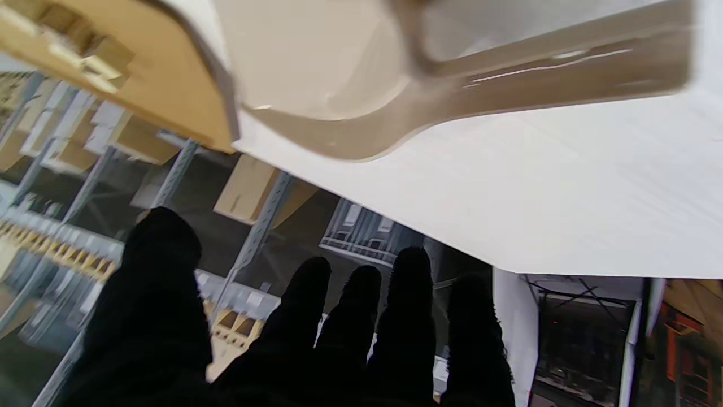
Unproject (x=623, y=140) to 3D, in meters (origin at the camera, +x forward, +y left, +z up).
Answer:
(0.217, -0.195, 0.050)

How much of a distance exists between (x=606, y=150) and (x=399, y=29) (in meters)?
0.181

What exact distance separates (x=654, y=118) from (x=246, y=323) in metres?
0.586

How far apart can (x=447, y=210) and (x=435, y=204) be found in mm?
23

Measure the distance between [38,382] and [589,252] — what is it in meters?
0.931

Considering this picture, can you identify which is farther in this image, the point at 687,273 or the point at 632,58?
the point at 687,273

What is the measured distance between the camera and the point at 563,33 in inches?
6.41

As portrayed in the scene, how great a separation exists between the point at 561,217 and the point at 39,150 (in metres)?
0.902

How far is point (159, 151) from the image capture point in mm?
658

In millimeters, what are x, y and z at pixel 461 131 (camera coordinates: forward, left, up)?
(273, -99, 69)

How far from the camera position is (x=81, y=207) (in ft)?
2.014

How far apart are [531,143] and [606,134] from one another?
0.049 m

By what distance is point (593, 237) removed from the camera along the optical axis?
37.4cm

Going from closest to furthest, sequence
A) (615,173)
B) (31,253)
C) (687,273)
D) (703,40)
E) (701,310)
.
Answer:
(703,40) < (615,173) < (687,273) < (31,253) < (701,310)

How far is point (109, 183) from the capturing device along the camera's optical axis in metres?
0.632

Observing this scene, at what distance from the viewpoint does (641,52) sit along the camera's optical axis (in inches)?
6.08

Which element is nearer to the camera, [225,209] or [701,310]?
[225,209]

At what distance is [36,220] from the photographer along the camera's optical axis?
59.2 centimetres

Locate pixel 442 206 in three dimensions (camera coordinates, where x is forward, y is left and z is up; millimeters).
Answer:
(455, -137, 5)

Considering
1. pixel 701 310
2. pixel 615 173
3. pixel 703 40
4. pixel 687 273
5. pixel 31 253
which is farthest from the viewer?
pixel 701 310

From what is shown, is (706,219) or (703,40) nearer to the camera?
(703,40)

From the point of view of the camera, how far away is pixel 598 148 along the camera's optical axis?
0.767 ft

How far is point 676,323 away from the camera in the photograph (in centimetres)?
96.6
